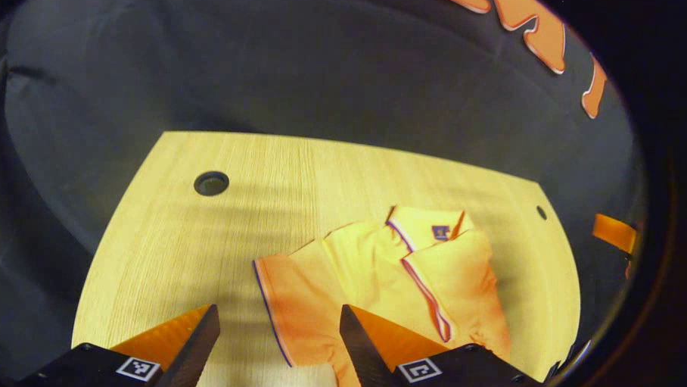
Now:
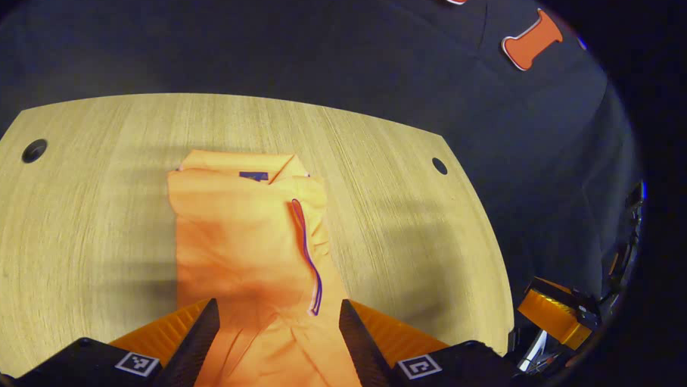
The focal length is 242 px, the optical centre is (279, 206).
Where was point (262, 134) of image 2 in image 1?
[431, 189]
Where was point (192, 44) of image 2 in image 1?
[378, 99]
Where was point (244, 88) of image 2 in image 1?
[408, 144]
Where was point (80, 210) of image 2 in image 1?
[290, 258]
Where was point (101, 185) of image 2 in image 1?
[310, 233]
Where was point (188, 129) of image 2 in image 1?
[376, 182]
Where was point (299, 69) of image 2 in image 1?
[456, 132]
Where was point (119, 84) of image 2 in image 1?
[295, 126]
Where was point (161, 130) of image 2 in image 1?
[350, 180]
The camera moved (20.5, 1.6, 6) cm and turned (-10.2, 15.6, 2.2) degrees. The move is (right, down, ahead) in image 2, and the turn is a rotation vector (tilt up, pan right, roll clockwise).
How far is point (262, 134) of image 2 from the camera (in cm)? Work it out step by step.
In image 1: (431, 189)
Lens distortion: too large to triangulate
Depth by eye ~ 37.6 cm
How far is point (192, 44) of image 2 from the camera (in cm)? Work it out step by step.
In image 1: (378, 99)
Lens distortion: too large to triangulate
Depth by eye ~ 28.5 cm
